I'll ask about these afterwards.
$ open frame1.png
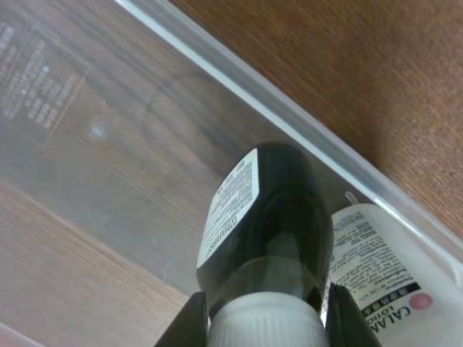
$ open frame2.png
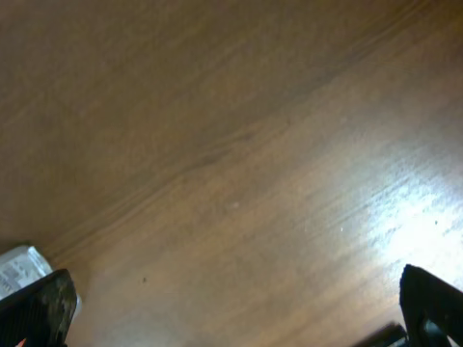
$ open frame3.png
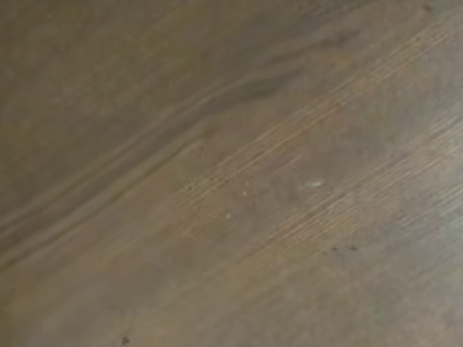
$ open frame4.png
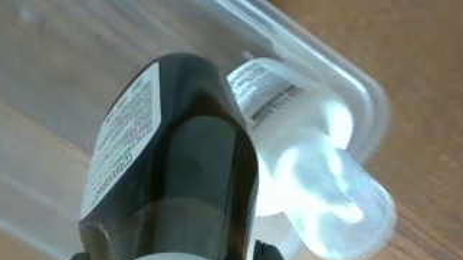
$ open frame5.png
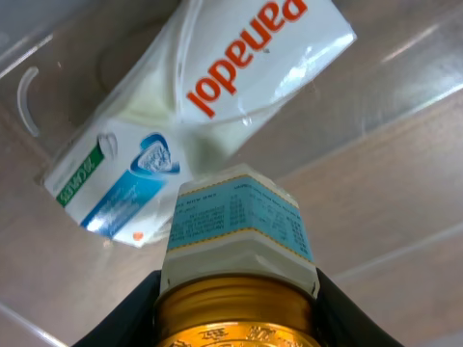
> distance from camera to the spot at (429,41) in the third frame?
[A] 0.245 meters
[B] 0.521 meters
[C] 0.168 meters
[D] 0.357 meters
[D]
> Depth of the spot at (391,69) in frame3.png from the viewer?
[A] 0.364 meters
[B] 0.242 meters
[A]
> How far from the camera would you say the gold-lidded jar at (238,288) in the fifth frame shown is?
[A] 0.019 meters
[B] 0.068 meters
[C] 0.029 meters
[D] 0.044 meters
[B]
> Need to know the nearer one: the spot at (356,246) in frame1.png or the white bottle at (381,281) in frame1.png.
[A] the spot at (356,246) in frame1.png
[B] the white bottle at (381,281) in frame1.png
[B]
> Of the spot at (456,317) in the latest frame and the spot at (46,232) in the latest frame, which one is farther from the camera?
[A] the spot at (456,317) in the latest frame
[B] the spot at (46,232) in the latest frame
[A]
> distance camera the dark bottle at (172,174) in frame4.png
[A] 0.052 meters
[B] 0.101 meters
[B]
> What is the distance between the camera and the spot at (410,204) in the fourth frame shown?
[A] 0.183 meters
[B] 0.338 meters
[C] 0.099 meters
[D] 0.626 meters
[B]
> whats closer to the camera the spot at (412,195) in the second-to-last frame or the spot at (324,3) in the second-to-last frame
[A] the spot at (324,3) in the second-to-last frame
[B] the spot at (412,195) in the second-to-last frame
[A]
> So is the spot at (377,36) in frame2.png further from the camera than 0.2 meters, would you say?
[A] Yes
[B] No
[A]
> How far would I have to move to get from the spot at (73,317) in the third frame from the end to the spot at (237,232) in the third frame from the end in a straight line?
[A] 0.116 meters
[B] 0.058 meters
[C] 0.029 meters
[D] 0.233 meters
[A]
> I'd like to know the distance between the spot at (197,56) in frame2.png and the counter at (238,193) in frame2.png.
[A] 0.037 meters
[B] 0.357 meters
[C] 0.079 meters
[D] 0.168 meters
[D]
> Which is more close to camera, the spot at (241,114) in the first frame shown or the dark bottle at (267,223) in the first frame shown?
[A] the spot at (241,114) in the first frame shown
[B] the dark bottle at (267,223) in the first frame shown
[B]
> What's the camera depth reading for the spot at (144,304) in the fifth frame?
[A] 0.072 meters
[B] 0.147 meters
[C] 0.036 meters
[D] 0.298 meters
[A]
